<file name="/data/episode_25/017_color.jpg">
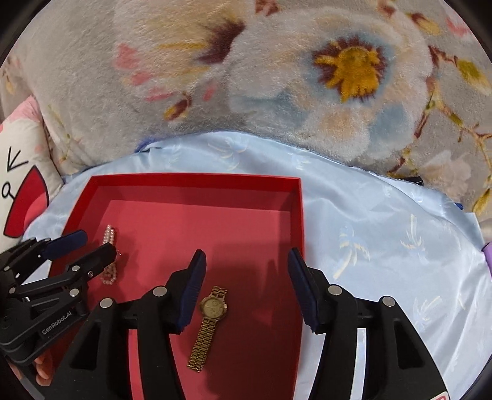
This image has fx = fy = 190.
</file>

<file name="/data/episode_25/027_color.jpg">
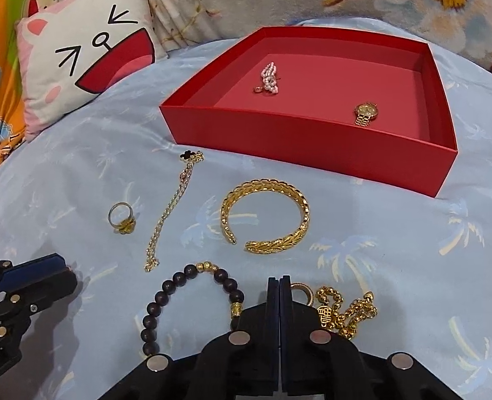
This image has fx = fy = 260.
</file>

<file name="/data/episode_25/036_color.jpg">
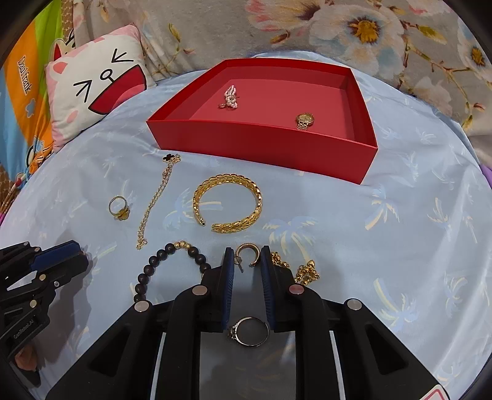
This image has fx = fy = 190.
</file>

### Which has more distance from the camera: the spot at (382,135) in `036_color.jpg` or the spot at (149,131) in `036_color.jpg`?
the spot at (149,131) in `036_color.jpg`

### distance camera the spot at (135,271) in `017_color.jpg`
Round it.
0.16 metres

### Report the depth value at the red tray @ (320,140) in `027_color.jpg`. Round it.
0.17 metres

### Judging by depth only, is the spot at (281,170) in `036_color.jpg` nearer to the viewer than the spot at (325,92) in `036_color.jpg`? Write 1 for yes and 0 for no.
1

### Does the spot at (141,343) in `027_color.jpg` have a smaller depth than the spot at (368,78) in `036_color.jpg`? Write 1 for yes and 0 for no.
1

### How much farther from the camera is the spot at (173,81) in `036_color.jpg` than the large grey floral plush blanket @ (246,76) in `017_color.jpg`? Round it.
0.23 metres

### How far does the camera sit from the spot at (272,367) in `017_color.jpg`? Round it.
0.10 metres

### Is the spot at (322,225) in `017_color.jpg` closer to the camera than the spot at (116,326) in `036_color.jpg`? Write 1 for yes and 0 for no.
0

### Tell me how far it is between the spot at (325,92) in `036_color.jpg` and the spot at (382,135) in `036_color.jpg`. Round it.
0.13 metres

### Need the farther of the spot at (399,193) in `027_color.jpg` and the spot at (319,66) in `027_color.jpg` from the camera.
the spot at (319,66) in `027_color.jpg`

